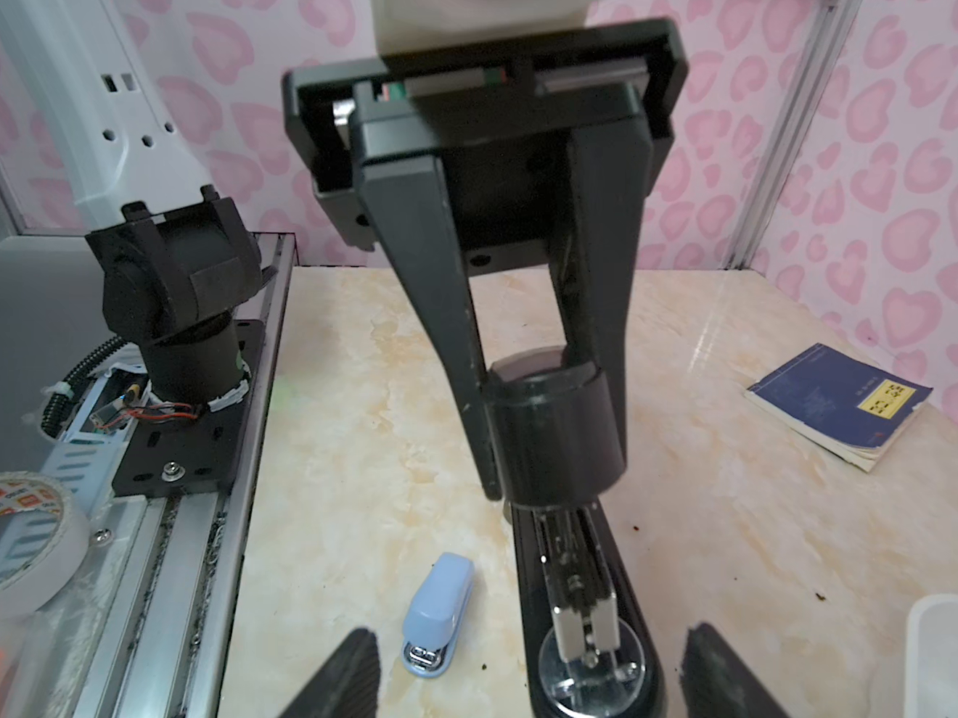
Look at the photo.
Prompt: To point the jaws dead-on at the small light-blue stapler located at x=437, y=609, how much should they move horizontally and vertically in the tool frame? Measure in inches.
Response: Move 1.8 in to the left and 5.3 in down.

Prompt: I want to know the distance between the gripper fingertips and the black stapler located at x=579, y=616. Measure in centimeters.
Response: Around 2.3 cm, I'd say.

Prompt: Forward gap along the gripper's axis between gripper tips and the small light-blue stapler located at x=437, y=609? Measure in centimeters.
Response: About 11.7 cm along the axis.

